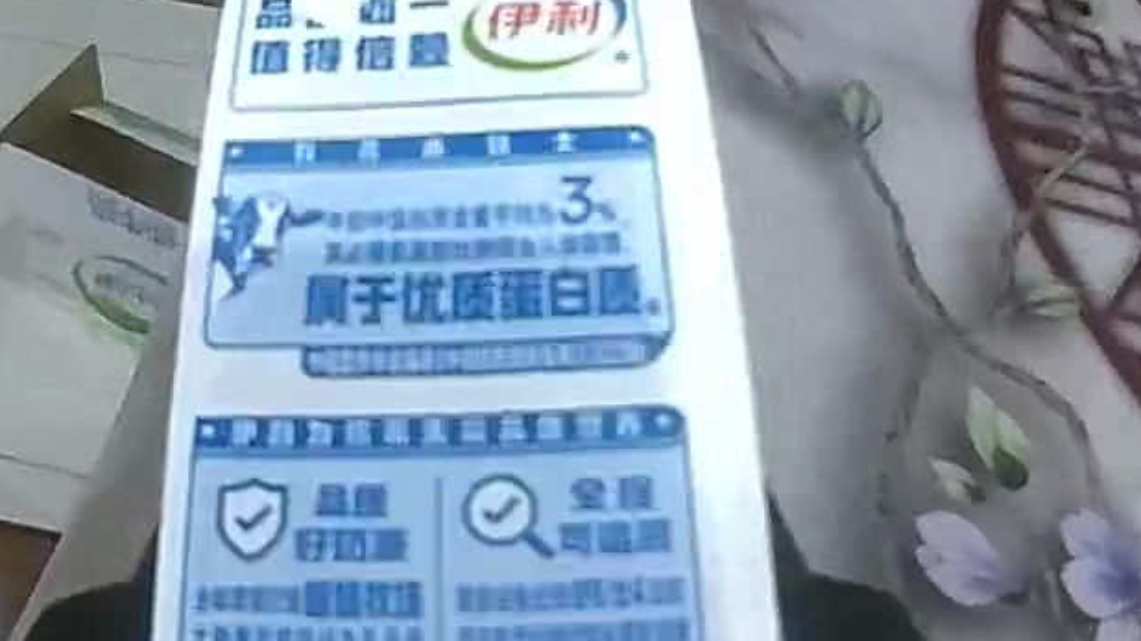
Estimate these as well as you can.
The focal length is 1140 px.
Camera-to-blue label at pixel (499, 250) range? 9.8 cm
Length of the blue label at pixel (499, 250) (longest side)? 4.0 cm
